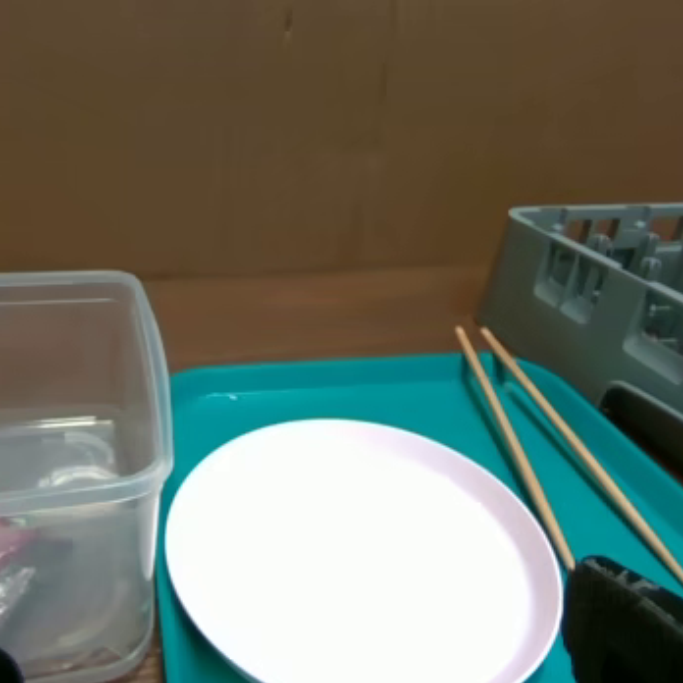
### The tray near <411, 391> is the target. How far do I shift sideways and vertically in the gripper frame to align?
Right 10.7 cm and down 15.5 cm

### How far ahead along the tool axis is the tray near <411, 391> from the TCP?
33.4 cm

